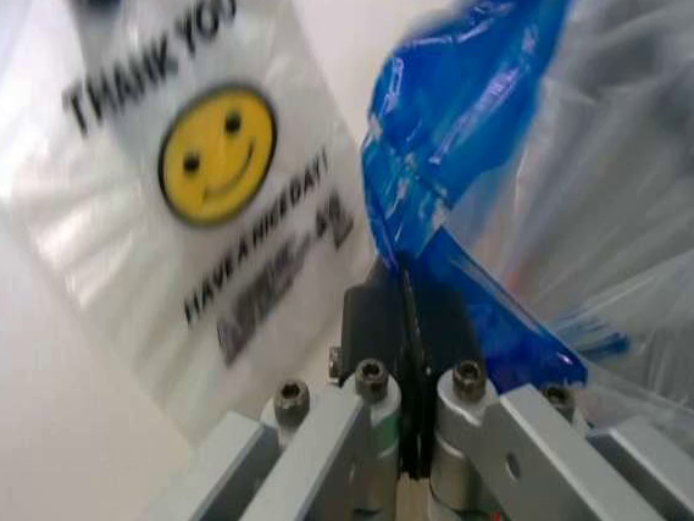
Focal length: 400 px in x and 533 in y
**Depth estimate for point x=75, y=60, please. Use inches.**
12.6in

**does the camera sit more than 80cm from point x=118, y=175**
No

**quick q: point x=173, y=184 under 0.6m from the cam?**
Yes

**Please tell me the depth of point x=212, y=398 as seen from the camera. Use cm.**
39.0cm

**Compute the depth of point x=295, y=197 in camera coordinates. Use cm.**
43.7cm

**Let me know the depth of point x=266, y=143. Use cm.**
41.8cm

